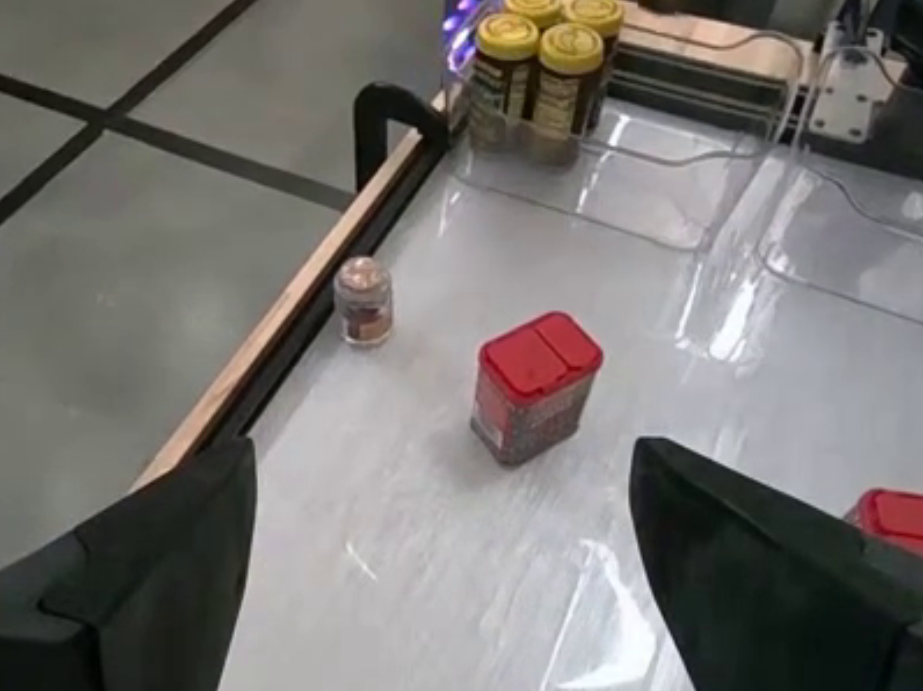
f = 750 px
Should I advise someone starting from the yellow lid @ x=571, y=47 to search to the right in the image for the small jar @ x=360, y=284?
1: no 2: yes
1
If the robot finishes with the small jar @ x=360, y=284 and moves on to the yellow lid, is its sideways motion in the image to the left or right?
1: right 2: left
1
Sweeping upward from the bottom border of the picture, would the small jar @ x=360, y=284 be reached after the yellow lid?
1: yes 2: no
2
Suppose the wrist-camera picture is spun 180 degrees. Of the yellow-lidded jar @ x=504, y=68 or the small jar @ x=360, y=284, which ends up closer to the image's bottom?
1: the small jar 2: the yellow-lidded jar
2
